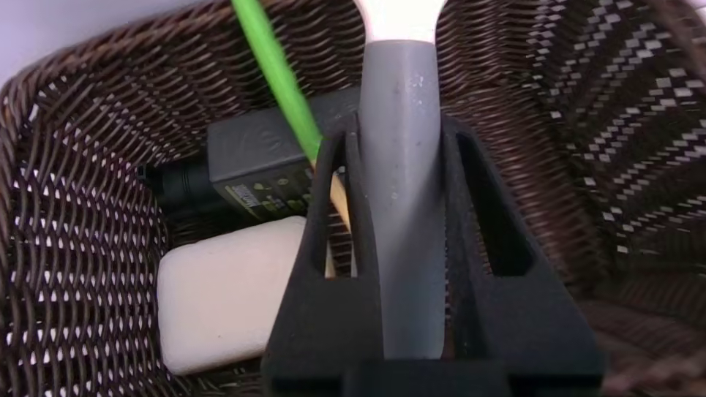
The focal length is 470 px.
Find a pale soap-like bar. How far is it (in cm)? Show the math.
Position in the image: (224, 292)
Opposite edges: (219, 236), (251, 357)
Size in pixels = √((251 - 219)² + (357 - 236)²) = 125 px
Physical size ≈ 6.4 cm
Depth = focal length × physical size / size in pixels = 470 × 6.4 / 125 = 24.1 cm
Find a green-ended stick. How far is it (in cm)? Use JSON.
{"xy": [275, 66], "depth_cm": 20.0}
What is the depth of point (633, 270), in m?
0.223
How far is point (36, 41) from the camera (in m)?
0.234
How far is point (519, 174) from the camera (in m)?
0.261
